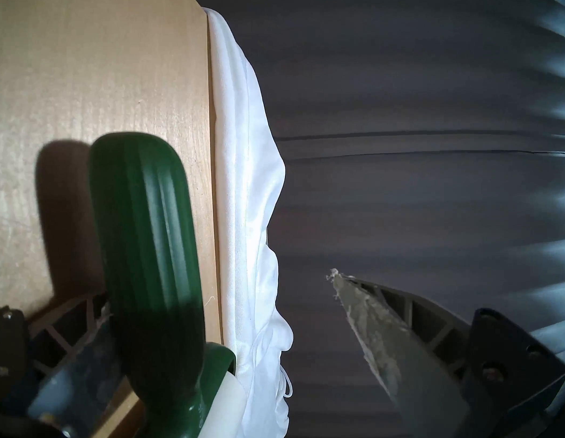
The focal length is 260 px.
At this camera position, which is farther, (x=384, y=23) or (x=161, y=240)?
(x=384, y=23)

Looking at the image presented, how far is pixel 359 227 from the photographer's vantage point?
1.054 meters

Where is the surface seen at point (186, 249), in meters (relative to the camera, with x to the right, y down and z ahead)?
(-0.027, 0.009, 0.073)

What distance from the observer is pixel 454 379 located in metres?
0.056

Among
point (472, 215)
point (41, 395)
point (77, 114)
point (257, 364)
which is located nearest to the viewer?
point (41, 395)

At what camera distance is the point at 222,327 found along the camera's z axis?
23.3 centimetres

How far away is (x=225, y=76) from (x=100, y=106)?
0.138 meters

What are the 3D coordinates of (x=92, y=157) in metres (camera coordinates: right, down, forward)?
(-0.050, -0.016, 0.060)

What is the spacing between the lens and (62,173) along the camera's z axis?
0.244 ft

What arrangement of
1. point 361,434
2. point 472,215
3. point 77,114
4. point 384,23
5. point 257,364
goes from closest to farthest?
point 77,114, point 257,364, point 384,23, point 472,215, point 361,434

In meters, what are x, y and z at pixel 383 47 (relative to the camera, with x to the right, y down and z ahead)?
(0.370, -0.610, 0.869)

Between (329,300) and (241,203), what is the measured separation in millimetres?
1006

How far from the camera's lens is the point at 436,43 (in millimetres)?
846

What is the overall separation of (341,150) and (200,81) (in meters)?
0.852

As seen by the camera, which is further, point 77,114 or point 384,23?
point 384,23

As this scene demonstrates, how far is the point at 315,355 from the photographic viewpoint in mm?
1194

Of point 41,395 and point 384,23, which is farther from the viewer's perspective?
point 384,23

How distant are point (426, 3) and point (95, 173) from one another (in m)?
1.235

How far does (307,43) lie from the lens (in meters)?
0.888

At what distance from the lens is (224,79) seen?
203 millimetres

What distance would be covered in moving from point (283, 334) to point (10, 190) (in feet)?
1.411

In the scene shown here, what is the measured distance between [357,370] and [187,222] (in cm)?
136.5

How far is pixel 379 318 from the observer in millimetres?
86
